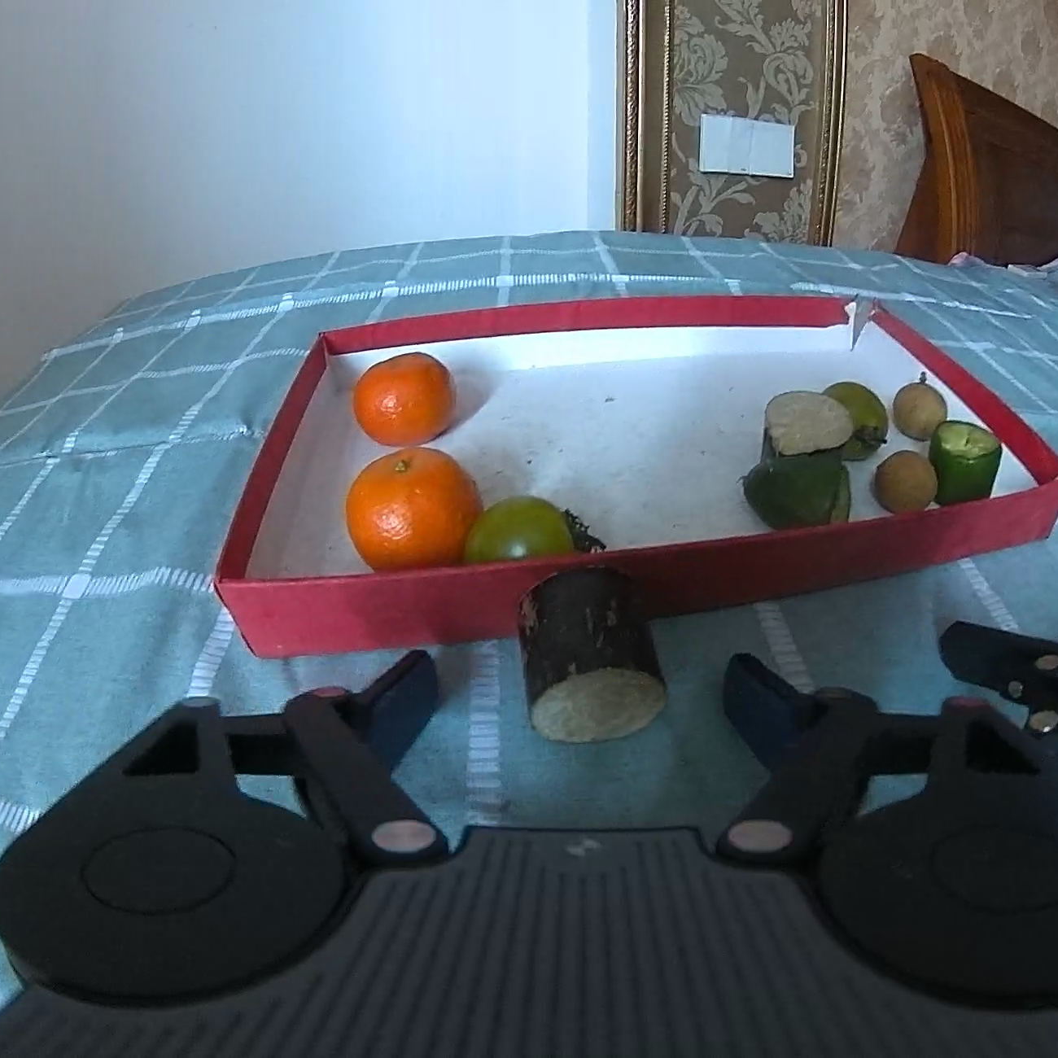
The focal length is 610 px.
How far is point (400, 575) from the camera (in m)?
0.147
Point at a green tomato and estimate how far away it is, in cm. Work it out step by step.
Pixel: (519, 526)
Opposite edges: (470, 533), (567, 521)
Size in the image = √((567 − 470)² + (533 − 521)²) = 98 px
Physical size ≈ 2.7 cm
Depth = focal length × physical size ÷ size in the image = 610 × 2.7 ÷ 98 = 16.8 cm
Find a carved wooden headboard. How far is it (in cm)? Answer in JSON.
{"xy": [1007, 189], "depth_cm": 89.8}
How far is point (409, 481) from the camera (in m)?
0.174
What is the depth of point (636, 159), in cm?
71.2
